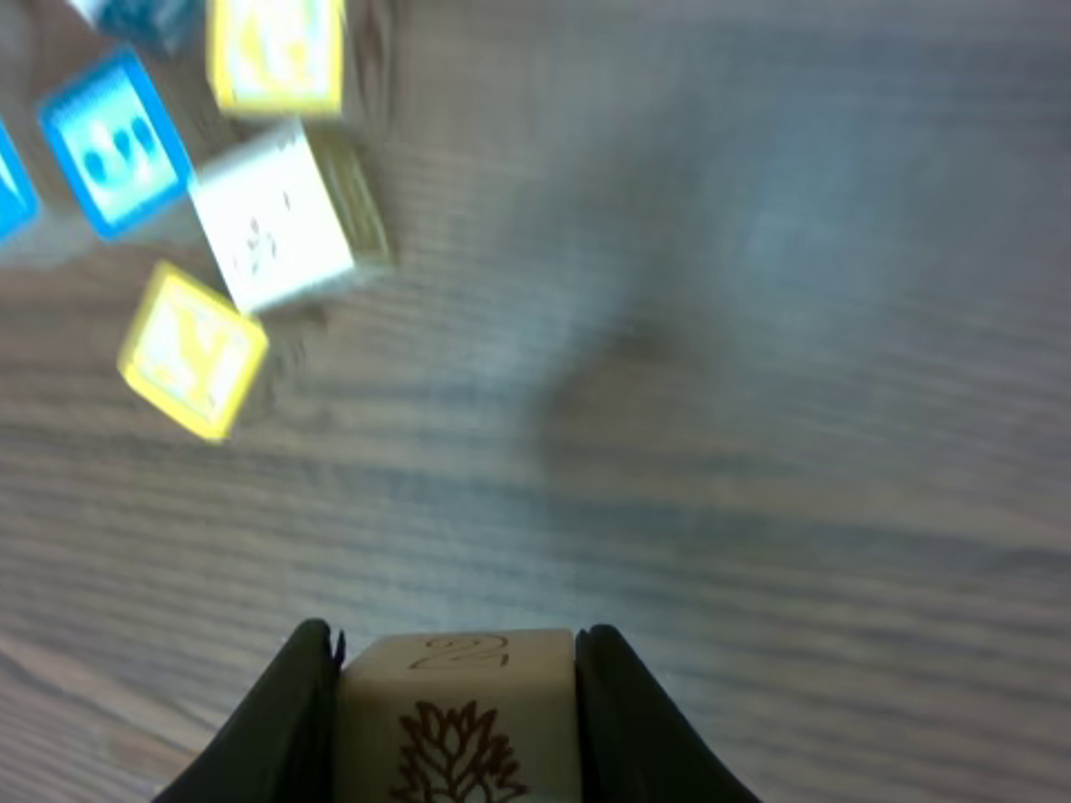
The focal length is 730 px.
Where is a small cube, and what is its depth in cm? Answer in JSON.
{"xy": [458, 728], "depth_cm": 7.8}
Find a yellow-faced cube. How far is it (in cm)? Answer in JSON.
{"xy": [195, 346], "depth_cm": 16.7}
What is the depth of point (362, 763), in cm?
7.8
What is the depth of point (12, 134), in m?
0.169
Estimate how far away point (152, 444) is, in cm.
20.9
